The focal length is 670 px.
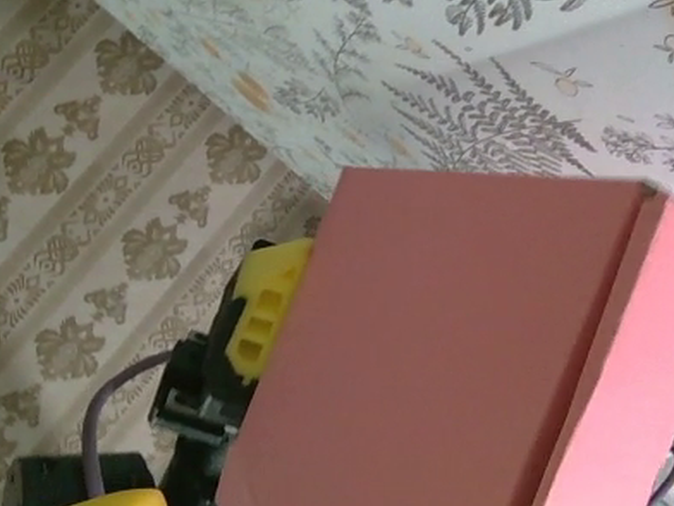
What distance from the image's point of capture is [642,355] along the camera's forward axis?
0.114 metres

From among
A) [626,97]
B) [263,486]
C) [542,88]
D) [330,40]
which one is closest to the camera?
[626,97]

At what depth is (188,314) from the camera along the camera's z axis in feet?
2.510

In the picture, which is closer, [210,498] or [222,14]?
[210,498]

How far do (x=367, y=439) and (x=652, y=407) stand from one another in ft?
0.282

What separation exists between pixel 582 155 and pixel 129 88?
0.594 metres

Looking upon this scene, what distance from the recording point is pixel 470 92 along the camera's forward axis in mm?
259

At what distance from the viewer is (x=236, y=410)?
30.7cm

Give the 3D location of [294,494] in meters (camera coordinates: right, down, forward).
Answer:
(-0.013, 0.077, 0.216)

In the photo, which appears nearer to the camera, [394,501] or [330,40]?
[394,501]

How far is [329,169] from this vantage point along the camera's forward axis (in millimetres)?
571

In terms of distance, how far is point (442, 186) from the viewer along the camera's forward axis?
7.52 inches

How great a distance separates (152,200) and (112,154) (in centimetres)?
6.1

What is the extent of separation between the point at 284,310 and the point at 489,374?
165mm

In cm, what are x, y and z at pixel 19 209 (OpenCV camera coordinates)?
(-31.7, -4.4, 71.6)

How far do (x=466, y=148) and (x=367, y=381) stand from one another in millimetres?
156

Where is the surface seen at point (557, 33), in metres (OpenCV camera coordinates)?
(0.064, -0.064, 0.189)

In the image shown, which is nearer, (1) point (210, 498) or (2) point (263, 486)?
(2) point (263, 486)

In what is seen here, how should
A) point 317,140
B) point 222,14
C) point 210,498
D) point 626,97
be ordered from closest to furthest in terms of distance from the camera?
point 626,97, point 210,498, point 222,14, point 317,140

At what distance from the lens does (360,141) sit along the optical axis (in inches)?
16.92

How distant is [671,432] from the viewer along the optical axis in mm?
117

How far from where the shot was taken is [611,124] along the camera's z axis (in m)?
0.209

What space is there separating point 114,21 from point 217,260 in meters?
0.269
